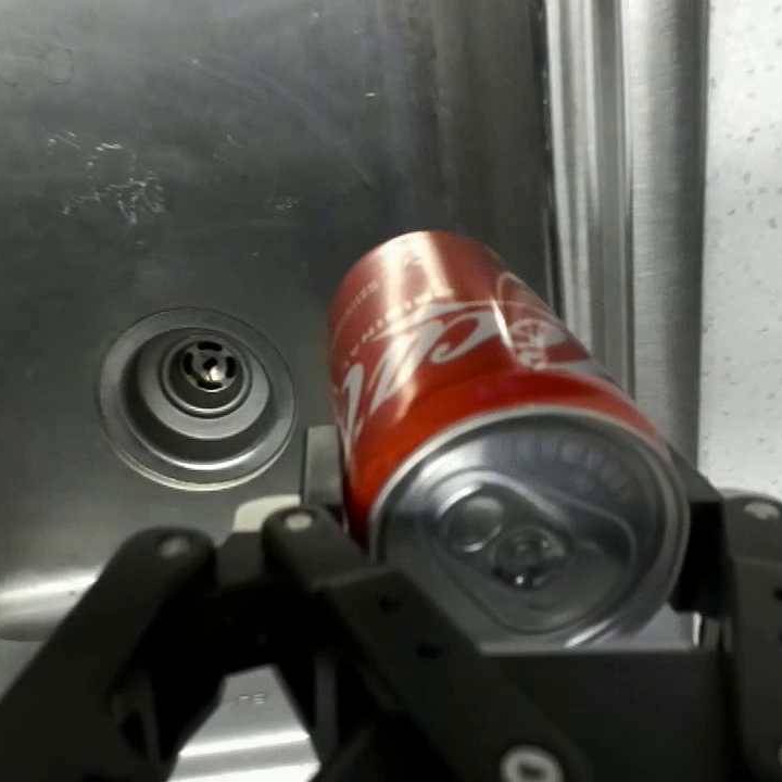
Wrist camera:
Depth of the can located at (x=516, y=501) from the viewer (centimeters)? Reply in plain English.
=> The can located at (x=516, y=501) sits 13.3 centimeters from the camera.
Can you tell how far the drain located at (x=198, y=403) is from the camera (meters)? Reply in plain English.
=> In camera coordinates, the drain located at (x=198, y=403) has a depth of 0.453 meters.
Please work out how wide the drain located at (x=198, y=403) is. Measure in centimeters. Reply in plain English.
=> The drain located at (x=198, y=403) is roughly 10.9 centimeters across.
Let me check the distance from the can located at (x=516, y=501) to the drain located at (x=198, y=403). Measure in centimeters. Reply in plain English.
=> The Euclidean distance from the can located at (x=516, y=501) to the drain located at (x=198, y=403) measures 33.7 centimeters.
